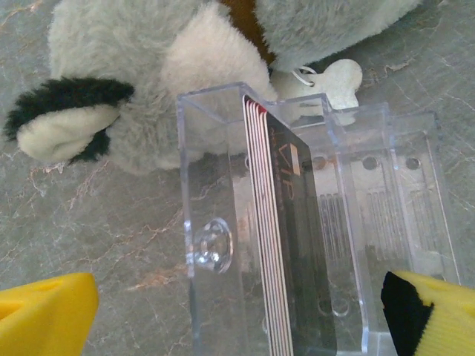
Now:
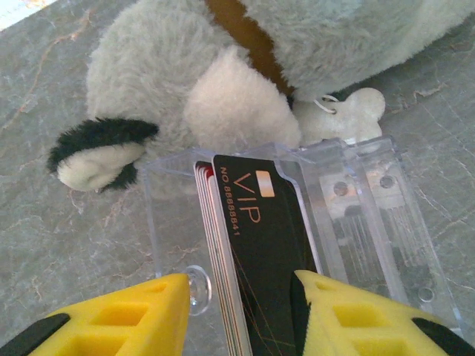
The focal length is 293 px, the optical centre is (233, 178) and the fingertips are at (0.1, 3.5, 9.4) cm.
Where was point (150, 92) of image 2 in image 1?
[124, 47]
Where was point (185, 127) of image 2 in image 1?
[164, 87]
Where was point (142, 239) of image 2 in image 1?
[110, 220]
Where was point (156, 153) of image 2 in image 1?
[132, 117]
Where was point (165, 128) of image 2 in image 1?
[142, 89]
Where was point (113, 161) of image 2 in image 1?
[84, 126]
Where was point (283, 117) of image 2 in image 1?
[264, 85]
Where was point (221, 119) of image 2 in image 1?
[202, 79]
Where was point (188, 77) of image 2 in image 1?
[166, 31]
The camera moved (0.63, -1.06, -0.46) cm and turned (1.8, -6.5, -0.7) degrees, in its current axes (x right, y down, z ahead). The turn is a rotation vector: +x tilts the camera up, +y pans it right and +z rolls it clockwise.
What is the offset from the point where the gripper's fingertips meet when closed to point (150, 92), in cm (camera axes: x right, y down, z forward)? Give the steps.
In image 1: (124, 47)
Lens distortion: small
Without the rotation = (124, 47) rotated by (-1.8, 6.5, 0.7) degrees = (163, 61)
Shift in y = 61 - 92 = -31 px
Pixels from centre = 61 - 178 = -117 px
Depth = (focal length * move down - pixels from centre * move ahead) / shift = (293 * (-1.06) - (-117) * (-0.46)) / (-31) = (-310.58 - 53.82) / (-31) = -364.4 / (-31) = 11.8 cm
Right of the camera = (x - centre x) * depth / focal length = (150 - 233) * 11.8 / 293 = -3.3 cm
Down from the camera = (y - centre y) * depth / focal length = (92 - 178) * 11.8 / 293 = -3.5 cm
From the fingertips = (right, down, depth) - fingertips = (-3.3, -3.5, 11.8) - (0.1, 3.5, 9.4) = (-3.4, -7.0, 2.4) cm
Would the fingertips close on that exact spot? no
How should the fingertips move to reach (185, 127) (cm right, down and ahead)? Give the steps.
In image 1: (164, 87)
Lens distortion: small
Without the rotation = (164, 87) rotated by (-1.8, 6.5, 0.7) degrees = (200, 98)
Shift in y = 98 - 127 = -29 px
Pixels from centre = 98 - 178 = -80 px
Depth = (focal length * move down - pixels from centre * move ahead) / shift = (293 * (-1.06) - (-80) * (-0.46)) / (-29) = (-310.58 - 36.8) / (-29) = -347.38 / (-29) = 12.0 cm
Right of the camera = (x - centre x) * depth / focal length = (185 - 233) * 12.0 / 293 = -2.0 cm
Down from the camera = (y - centre y) * depth / focal length = (127 - 178) * 12.0 / 293 = -2.1 cm
From the fingertips = (right, down, depth) - fingertips = (-2.0, -2.1, 12.0) - (0.1, 3.5, 9.4) = (-2.1, -5.6, 2.6) cm
Would the fingertips close on that exact spot? no
